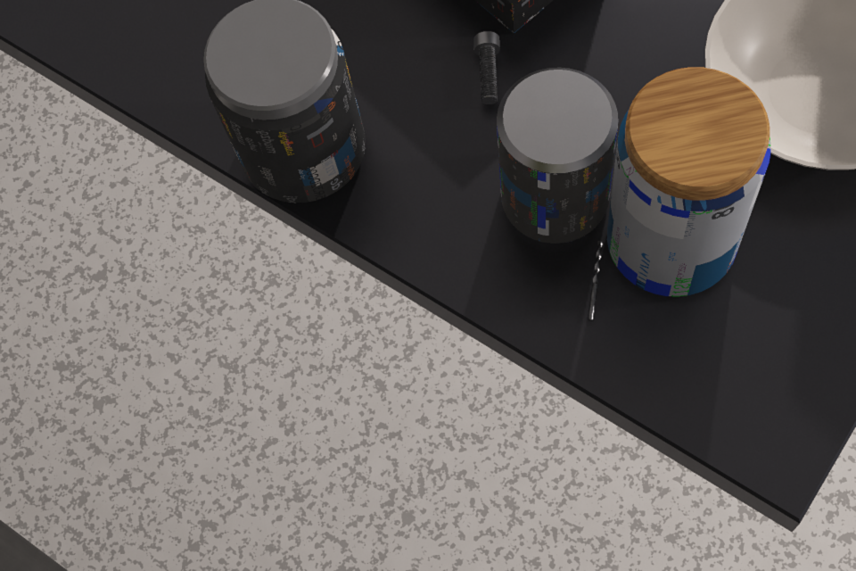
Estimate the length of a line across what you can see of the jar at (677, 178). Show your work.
Actual size ≈ 8.4 cm
Edges: (616, 157), (753, 205)
Apparent size = √((753 - 616)² + (205 - 157)²) = 145 px
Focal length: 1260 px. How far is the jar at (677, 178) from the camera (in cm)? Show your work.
Depth = focal length · actual size / apparent size = 1260 · 8.4 / 145 = 73.0 cm
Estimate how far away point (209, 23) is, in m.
0.94
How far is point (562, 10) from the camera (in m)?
0.93
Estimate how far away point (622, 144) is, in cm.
72.5
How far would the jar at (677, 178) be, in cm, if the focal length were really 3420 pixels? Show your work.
Depth = focal length · actual size / apparent size = 3420 · 8.4 / 145 = 198.1 cm
